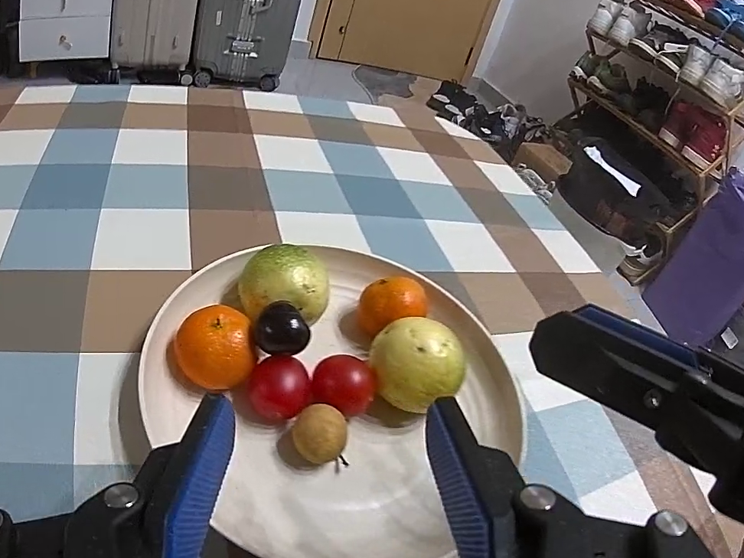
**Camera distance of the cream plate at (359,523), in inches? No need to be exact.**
The cream plate at (359,523) sits about 8 in away.

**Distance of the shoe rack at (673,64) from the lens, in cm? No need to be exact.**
It's about 105 cm away.

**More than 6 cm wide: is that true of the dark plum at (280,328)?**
no

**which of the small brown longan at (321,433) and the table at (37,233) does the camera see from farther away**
The table is deeper.

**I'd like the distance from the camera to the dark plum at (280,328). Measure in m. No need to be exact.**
Somewhere near 0.21 m.

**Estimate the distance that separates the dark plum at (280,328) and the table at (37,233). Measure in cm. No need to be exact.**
It's about 20 cm.

